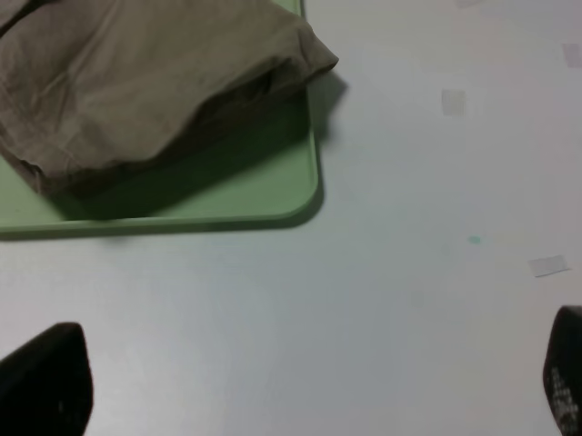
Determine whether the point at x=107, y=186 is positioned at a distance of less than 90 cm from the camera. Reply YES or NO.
YES.
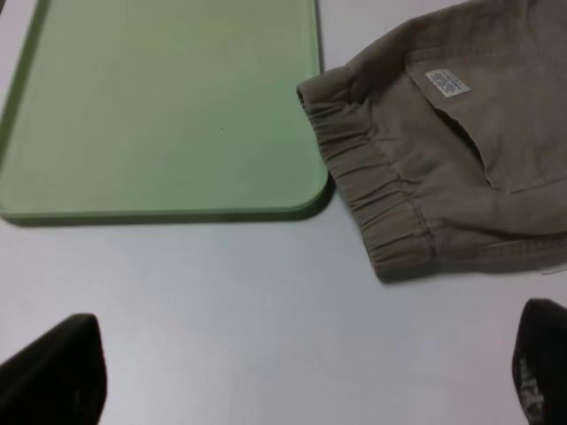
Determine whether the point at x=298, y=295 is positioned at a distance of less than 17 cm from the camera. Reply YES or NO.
NO.
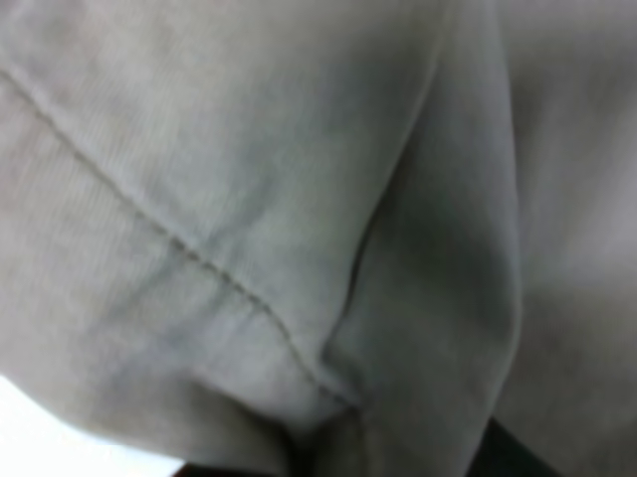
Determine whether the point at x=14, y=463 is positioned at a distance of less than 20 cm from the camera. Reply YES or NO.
YES.
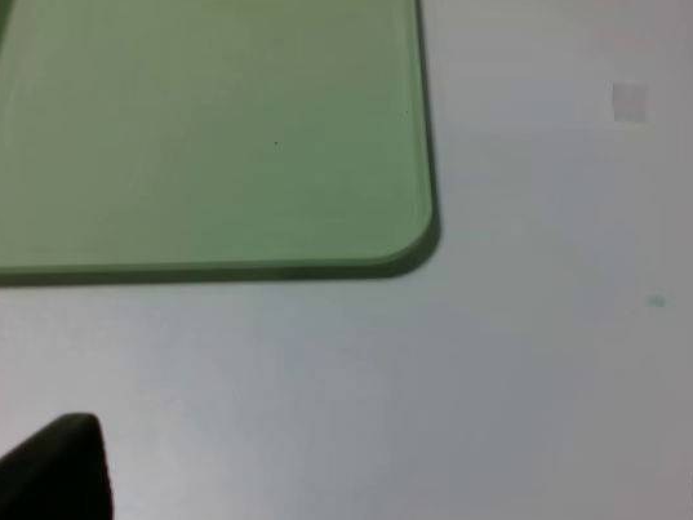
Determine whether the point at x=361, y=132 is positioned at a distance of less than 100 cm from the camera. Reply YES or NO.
YES.
